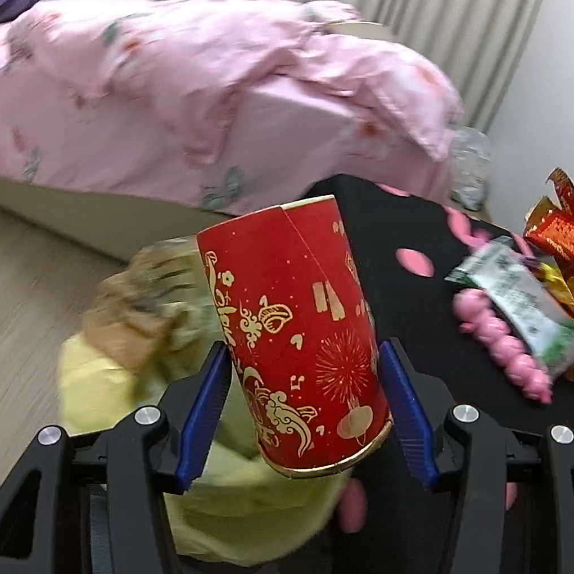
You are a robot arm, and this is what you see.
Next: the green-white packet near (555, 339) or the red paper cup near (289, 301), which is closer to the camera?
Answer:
red paper cup
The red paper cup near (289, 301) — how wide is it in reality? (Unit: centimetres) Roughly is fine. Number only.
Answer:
5
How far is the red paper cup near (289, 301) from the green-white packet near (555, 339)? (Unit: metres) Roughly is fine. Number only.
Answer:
0.32
